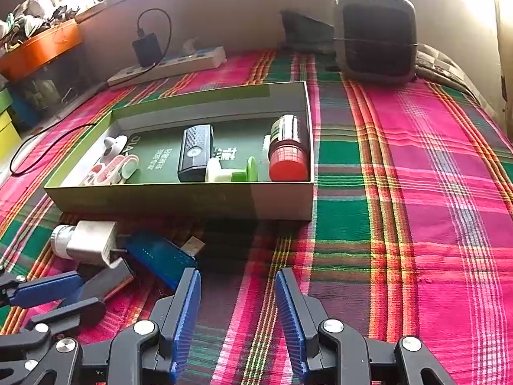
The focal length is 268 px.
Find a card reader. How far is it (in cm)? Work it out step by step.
Pixel: (159, 256)
Edge pixels: (147, 270), (171, 242)
Size in the image = √((171 − 147)² + (270 − 242)²) = 37 px
Real size ≈ 2.3 cm
Depth = focal length × real size ÷ size in the image = 268 × 2.3 ÷ 37 = 16.7 cm
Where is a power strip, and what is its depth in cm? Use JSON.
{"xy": [168, 63], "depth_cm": 46.1}
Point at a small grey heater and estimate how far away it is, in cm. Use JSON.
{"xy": [376, 35], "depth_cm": 25.7}
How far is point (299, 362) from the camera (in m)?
0.070
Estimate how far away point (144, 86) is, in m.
0.468
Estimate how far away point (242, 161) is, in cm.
23.0
